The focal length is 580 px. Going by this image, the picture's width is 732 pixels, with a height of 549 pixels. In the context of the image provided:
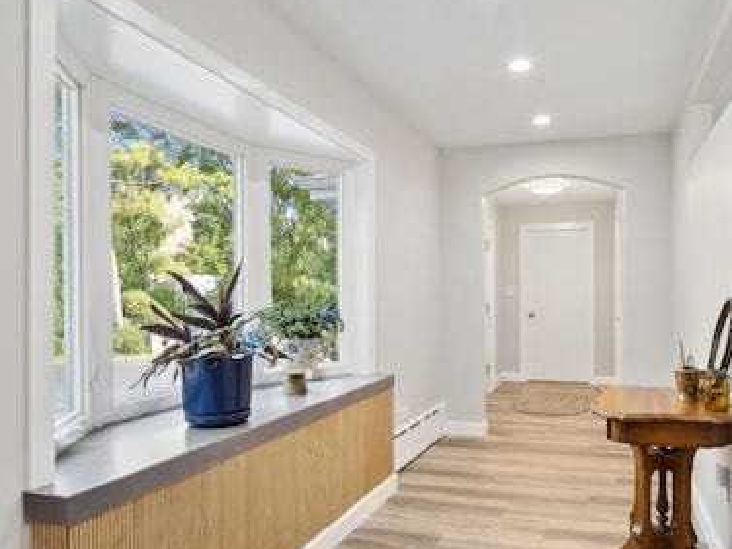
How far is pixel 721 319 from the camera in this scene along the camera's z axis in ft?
6.98

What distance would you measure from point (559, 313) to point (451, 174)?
354 cm

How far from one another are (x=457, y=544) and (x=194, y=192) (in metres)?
2.11

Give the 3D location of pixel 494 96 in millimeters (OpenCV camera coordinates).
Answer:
(831, -1124, 3678)

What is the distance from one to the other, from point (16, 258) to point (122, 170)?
3.63 ft

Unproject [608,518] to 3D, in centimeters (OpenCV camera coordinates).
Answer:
(131, 132, 298)

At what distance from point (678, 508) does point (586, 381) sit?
224 inches

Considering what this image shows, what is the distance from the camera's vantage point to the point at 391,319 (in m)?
3.95

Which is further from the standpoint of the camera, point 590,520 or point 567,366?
point 567,366

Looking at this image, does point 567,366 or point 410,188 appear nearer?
point 410,188

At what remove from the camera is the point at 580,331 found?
7568 millimetres

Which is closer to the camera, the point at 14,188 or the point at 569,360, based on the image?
the point at 14,188

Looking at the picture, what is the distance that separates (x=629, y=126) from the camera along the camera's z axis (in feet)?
13.7

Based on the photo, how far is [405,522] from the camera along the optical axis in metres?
3.08

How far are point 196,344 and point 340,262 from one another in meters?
1.62

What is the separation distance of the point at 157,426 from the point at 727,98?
3.23m

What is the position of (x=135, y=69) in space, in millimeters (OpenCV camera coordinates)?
(-829, -749, 2299)

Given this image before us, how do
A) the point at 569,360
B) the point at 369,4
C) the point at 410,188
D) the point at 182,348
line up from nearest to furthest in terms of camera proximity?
the point at 182,348
the point at 369,4
the point at 410,188
the point at 569,360

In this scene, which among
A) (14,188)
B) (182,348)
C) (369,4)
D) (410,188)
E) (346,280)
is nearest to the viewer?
(14,188)

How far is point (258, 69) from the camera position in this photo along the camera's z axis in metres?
2.59

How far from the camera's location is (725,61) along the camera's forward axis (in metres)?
2.78

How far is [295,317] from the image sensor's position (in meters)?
2.91

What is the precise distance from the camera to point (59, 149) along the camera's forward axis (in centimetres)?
223
